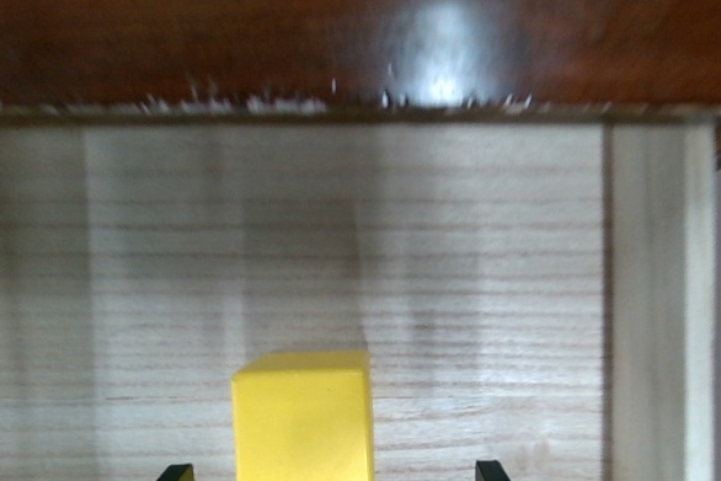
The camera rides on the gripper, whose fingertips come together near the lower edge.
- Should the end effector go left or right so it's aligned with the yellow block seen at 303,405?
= left
